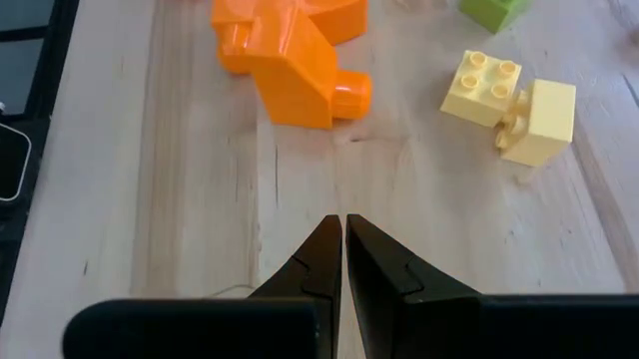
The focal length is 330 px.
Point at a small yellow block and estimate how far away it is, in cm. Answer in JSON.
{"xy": [477, 100], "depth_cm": 17.2}
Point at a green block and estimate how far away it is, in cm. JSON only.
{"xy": [495, 15], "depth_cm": 20.0}
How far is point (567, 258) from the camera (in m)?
0.160
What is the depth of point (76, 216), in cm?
19.0
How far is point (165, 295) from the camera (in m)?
0.170
